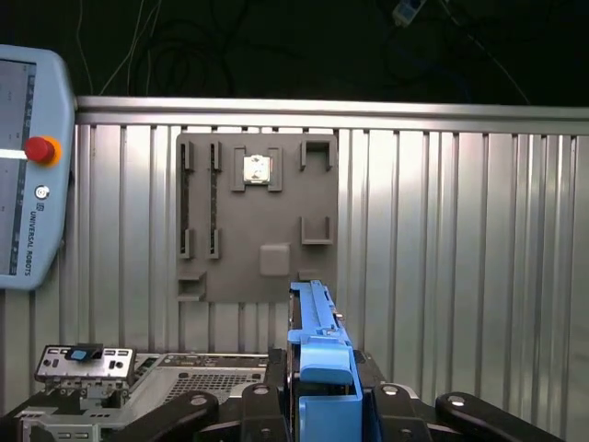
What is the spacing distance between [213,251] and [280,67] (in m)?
1.031

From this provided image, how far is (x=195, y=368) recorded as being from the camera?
421mm

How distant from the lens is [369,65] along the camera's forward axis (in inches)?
51.03

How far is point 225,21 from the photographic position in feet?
4.223

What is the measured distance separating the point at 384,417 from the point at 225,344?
41.6 centimetres

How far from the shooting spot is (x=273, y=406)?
0.316ft

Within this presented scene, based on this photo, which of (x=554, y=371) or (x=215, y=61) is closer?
(x=554, y=371)

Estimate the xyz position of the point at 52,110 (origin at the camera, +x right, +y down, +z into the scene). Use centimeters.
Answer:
(-29.2, -14.0, 43.6)

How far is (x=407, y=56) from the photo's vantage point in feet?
4.252

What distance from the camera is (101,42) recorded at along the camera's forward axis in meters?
1.302

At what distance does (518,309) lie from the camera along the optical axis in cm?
48.5

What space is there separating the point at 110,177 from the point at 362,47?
1109mm

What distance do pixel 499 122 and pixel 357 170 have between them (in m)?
0.199

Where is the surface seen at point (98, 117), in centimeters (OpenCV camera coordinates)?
(-25.6, -14.2, 47.2)

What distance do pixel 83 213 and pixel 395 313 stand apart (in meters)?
0.433

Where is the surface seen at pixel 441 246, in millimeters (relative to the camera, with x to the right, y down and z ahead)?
(195, 27, 482)

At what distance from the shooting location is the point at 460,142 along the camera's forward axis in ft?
1.572

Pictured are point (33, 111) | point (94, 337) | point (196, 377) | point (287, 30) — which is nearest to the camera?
point (196, 377)

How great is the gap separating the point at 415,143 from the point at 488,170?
10.4 centimetres

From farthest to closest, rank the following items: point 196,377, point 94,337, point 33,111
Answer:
point 94,337 > point 33,111 > point 196,377

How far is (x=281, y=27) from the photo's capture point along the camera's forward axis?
4.221 ft

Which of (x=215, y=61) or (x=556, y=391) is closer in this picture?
(x=556, y=391)

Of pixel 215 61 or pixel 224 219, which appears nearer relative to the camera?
pixel 224 219
